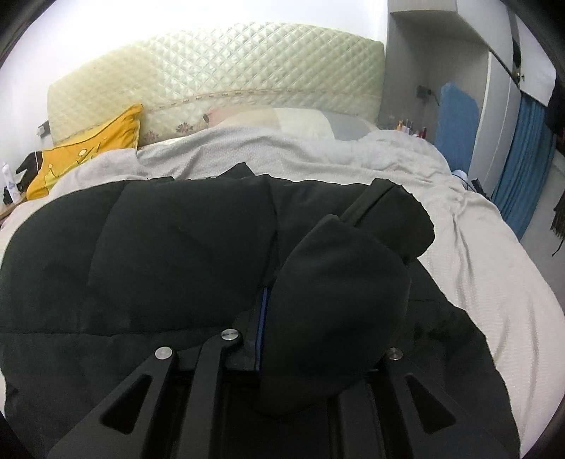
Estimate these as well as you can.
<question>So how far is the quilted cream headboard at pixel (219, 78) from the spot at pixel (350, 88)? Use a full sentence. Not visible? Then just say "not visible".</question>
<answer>As the crow flies, the quilted cream headboard at pixel (219, 78) to the spot at pixel (350, 88) is 23.7 inches.</answer>
